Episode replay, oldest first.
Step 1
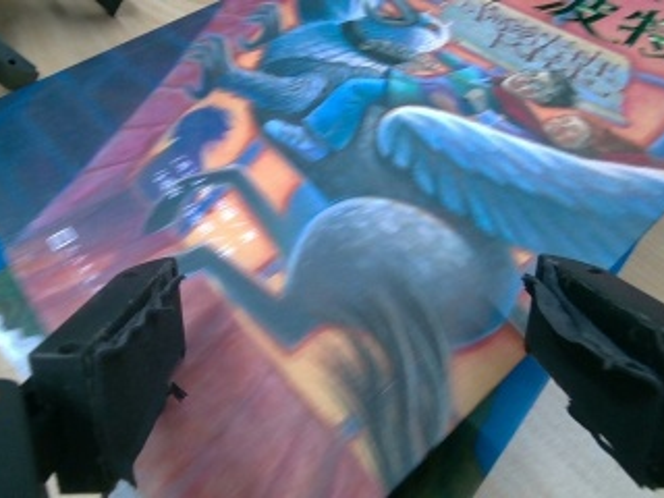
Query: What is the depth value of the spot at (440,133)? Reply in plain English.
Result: Around 0.14 meters.
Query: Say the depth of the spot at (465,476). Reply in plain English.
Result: Close to 0.11 meters.
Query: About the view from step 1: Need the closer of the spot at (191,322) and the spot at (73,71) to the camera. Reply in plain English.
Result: That would be the spot at (191,322).
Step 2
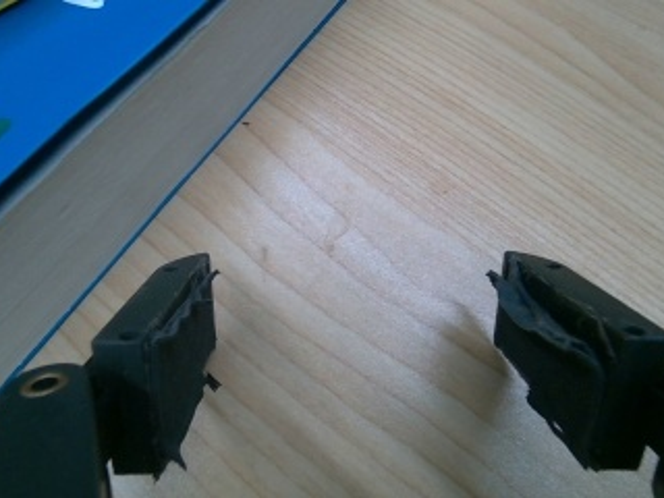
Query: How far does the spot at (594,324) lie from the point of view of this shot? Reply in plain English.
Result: Depth: 0.07 meters.
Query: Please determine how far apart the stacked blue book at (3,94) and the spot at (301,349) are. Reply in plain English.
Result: It's about 0.08 meters.
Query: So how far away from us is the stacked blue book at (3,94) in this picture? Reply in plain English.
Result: The stacked blue book at (3,94) sits about 0.09 meters away.
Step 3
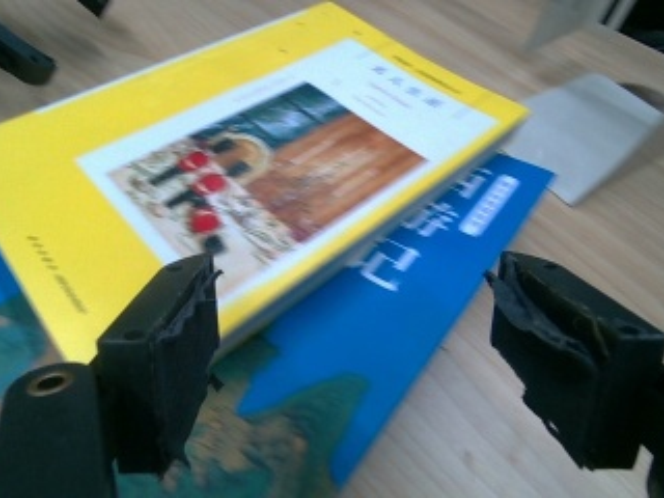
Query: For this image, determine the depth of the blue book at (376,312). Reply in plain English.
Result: The blue book at (376,312) sits about 0.17 meters away.
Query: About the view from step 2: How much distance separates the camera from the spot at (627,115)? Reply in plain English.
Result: Approximately 0.14 meters.
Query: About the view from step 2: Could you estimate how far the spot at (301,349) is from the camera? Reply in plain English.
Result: I'd say 0.11 meters.
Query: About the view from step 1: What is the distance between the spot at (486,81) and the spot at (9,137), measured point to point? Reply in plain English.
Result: roughly 0.16 meters
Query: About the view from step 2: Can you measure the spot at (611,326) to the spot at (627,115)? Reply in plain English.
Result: It's about 0.11 meters.
